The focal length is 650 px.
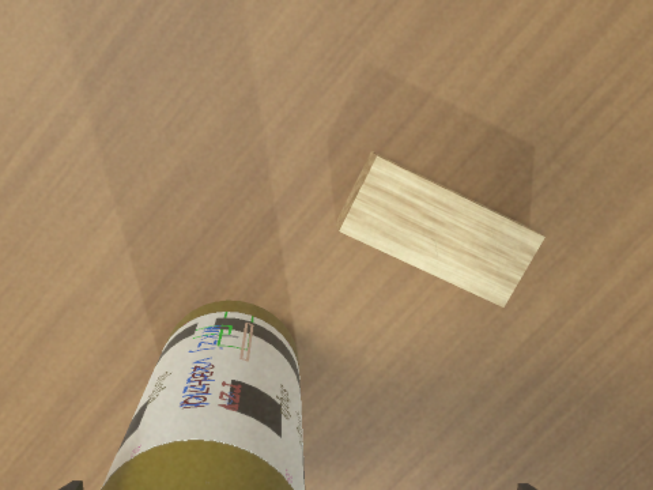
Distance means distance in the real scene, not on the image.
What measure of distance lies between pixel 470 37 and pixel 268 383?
160 mm

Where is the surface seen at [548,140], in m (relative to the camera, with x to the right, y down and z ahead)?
(0.094, -0.044, 0.281)

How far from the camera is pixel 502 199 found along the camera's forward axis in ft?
0.940

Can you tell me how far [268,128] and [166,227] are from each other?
6.2 centimetres

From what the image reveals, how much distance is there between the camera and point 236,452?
177 mm

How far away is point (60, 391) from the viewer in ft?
0.973

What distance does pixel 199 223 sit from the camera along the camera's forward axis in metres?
0.281

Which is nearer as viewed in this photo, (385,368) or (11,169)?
(11,169)

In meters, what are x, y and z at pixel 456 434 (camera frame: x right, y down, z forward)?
(0.062, 0.091, 0.314)

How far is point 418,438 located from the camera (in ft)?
1.030

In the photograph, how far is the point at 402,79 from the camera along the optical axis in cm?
27.1

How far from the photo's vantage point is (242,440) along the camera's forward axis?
0.184 meters

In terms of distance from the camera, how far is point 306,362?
0.300m

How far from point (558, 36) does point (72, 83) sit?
20.0 cm

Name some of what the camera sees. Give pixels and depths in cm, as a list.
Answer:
- block (438,230): 27.0 cm

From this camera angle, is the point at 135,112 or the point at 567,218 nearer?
the point at 135,112

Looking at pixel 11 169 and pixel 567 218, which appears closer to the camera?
pixel 11 169

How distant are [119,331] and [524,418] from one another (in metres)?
0.195
